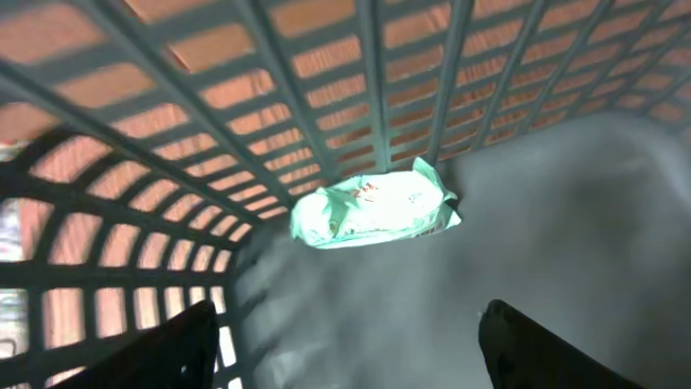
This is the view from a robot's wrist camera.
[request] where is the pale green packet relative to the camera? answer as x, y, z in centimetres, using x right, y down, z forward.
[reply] (1.9, 0.7, 23.9)
